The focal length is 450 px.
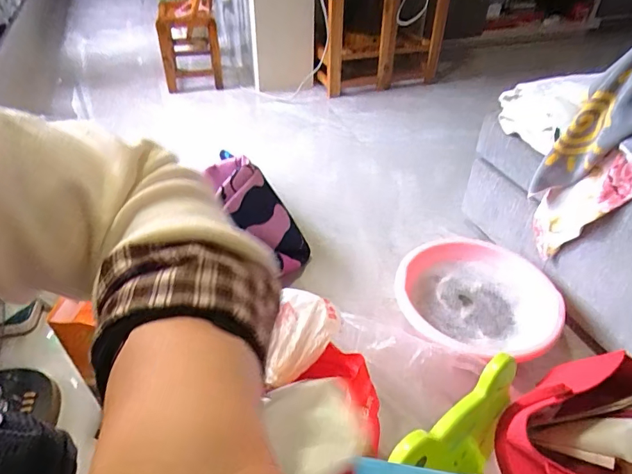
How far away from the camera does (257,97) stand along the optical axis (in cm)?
233.2

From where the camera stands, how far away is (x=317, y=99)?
7.460ft

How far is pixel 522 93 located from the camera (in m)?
1.407

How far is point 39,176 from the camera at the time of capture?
210mm

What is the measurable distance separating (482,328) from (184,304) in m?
1.072

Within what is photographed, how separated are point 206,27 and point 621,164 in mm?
1974

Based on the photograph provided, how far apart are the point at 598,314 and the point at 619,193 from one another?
12.55 inches

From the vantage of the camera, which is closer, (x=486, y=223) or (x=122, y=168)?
(x=122, y=168)

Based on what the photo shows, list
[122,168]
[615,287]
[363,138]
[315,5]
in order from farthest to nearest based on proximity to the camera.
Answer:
1. [363,138]
2. [315,5]
3. [615,287]
4. [122,168]

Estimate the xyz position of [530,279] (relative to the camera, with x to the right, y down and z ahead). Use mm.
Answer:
(586, 116, 1225)

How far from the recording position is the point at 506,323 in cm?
114.1

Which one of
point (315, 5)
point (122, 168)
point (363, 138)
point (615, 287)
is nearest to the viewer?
point (122, 168)

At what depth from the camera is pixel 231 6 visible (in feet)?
7.826

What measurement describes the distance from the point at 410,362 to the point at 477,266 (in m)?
0.450

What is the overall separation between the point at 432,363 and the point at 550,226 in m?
0.538

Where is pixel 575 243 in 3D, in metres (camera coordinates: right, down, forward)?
(0.670, 0.016, 1.159)

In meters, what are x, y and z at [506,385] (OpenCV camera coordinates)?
(0.253, 0.197, 0.595)

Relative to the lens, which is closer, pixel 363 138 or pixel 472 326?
pixel 472 326

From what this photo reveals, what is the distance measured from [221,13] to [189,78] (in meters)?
0.416

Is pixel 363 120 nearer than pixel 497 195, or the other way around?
pixel 497 195

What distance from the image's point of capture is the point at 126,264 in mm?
192

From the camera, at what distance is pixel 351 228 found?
1557 millimetres

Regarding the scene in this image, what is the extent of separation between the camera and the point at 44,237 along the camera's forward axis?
0.693 feet
